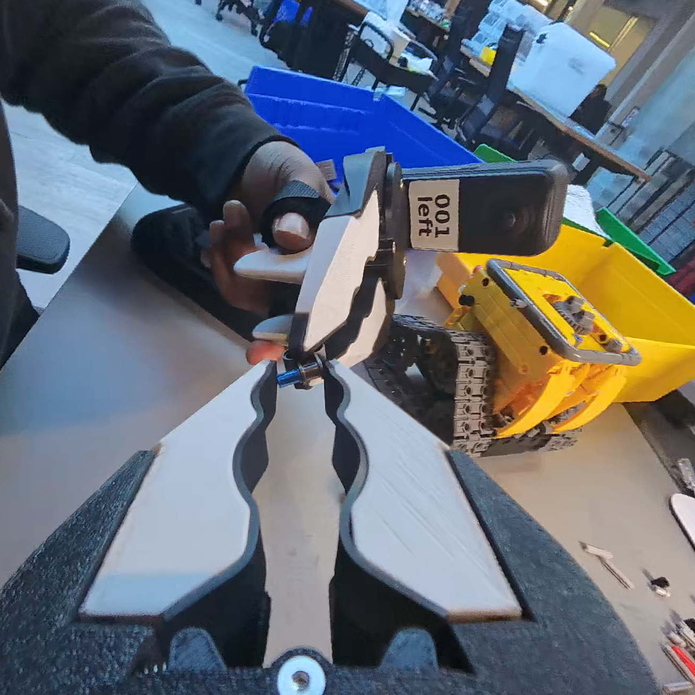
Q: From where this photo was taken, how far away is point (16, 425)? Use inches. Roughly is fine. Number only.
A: 7
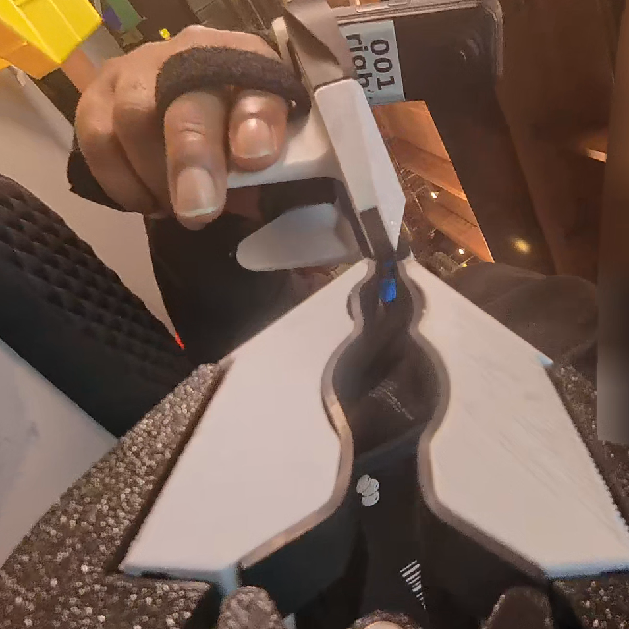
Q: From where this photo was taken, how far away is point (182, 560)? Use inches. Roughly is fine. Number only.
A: 3
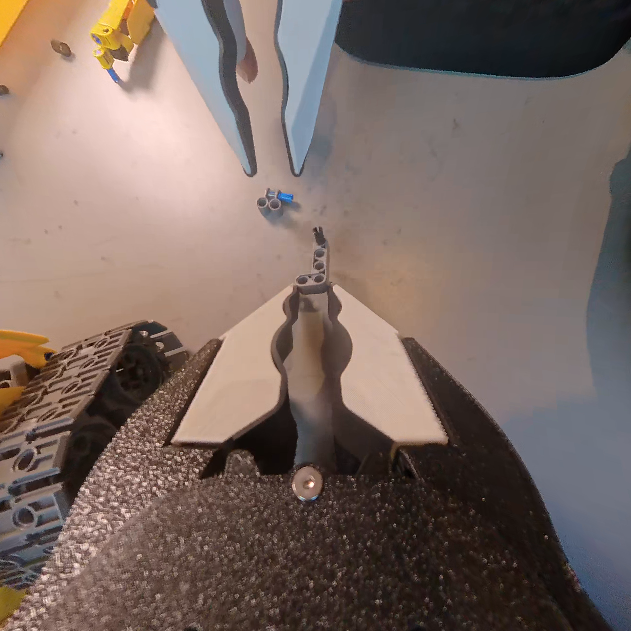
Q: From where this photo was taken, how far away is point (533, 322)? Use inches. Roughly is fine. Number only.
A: 6
